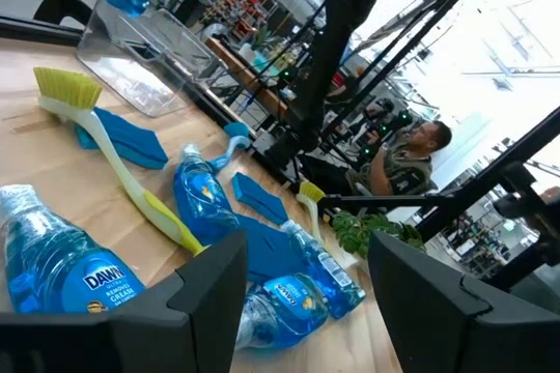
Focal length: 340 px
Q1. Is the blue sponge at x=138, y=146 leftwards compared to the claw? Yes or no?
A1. yes

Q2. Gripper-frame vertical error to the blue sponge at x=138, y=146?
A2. down: 3.6 cm

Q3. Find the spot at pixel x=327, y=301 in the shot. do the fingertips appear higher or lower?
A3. higher

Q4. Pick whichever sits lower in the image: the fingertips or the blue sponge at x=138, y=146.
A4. the fingertips

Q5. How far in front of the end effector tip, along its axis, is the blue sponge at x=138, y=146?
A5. 31.7 cm

